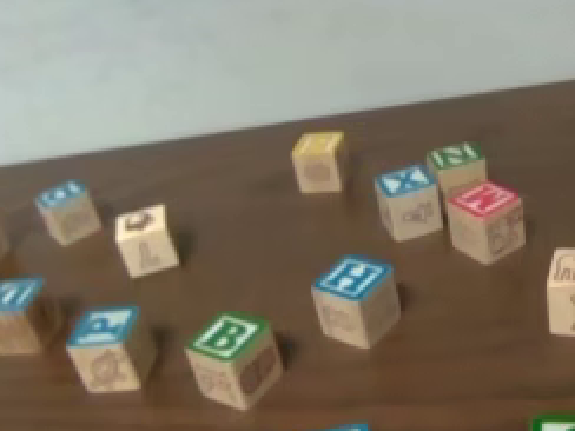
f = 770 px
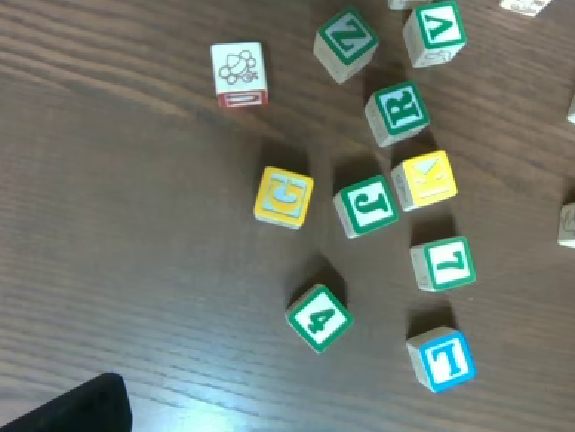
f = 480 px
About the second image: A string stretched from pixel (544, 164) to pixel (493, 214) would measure fifty-six millimetres.
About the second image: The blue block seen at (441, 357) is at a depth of two hundred eighty-four millimetres.
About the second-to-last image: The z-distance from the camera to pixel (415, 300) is three hundred ninety-one millimetres.
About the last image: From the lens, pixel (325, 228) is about three hundred nineteen millimetres away.
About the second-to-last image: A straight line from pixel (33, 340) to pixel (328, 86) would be three hundred six millimetres long.
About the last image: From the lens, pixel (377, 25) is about three hundred thirty-six millimetres away.
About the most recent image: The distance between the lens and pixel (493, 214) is three hundred twenty-four millimetres.
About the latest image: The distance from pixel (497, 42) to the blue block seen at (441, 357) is two hundred twenty-eight millimetres.
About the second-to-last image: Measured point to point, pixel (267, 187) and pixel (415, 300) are one hundred eighty millimetres apart.
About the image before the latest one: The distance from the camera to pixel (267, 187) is five hundred forty millimetres.
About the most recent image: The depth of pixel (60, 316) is three hundred nine millimetres.
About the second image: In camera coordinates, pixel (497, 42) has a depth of three hundred thirty-eight millimetres.
